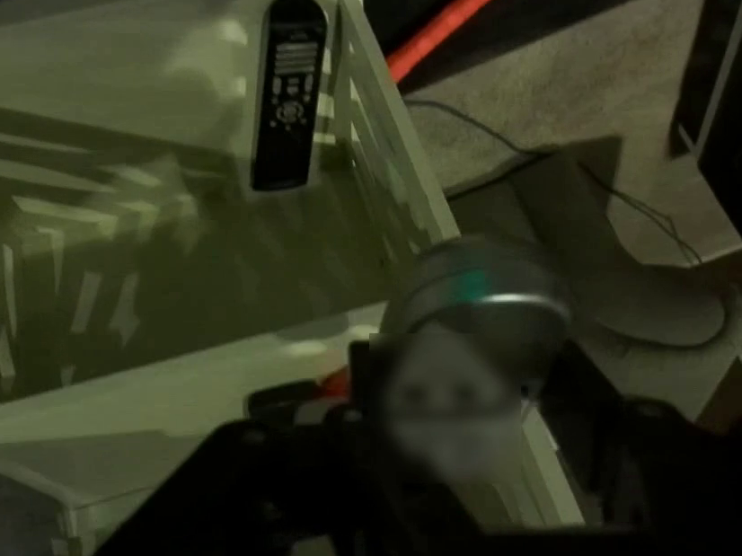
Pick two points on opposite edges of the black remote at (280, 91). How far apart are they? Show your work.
Real span ≈ 5.7 cm
Edges: (258, 90), (318, 95)
Span in the image = √((318 - 258)² + (95 - 90)²) = 60 px
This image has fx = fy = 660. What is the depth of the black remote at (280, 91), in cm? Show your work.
Distance from the camera = focal length · real span / span in the image = 660 · 5.7 / 60 = 62.7 cm
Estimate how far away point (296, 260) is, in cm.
71.4
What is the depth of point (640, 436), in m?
0.117
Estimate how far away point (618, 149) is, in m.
1.834
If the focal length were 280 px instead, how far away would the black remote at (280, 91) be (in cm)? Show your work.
Distance from the camera = focal length · real span / span in the image = 280 · 5.7 / 60 = 26.6 cm
